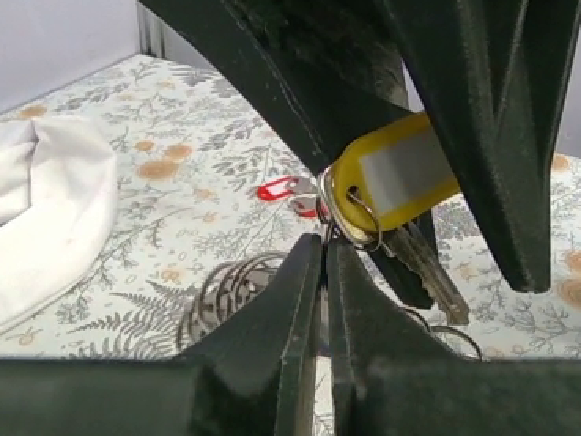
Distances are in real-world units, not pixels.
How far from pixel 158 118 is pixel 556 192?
1.450 ft

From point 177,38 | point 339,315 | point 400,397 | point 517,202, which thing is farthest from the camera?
point 177,38

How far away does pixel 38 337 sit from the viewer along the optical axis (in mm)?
433

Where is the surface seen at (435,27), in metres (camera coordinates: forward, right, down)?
(0.107, 0.026, -0.034)

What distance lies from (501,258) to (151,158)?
1.800ft

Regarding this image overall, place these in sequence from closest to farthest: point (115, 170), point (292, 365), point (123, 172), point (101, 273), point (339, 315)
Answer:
point (292, 365)
point (339, 315)
point (101, 273)
point (115, 170)
point (123, 172)

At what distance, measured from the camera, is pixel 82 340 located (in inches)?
16.92

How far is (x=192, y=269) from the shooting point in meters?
0.491

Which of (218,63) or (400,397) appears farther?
(218,63)

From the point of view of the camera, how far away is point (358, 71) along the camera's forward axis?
14.9 centimetres

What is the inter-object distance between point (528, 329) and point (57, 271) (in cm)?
34.8

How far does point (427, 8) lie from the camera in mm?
106

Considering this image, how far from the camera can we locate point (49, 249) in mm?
485

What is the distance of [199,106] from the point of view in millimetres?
742

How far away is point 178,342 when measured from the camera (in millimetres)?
420

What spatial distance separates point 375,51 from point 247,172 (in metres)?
0.462

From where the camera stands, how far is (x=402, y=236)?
142mm

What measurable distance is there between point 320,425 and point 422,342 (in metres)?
0.307

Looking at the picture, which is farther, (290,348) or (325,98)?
(325,98)

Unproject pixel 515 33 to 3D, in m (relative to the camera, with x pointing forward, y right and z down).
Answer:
(0.123, 0.047, -0.039)

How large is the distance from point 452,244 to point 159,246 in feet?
0.804

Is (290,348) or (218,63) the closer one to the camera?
(290,348)

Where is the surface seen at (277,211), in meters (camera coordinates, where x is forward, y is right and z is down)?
(0.558, -0.010, -0.006)
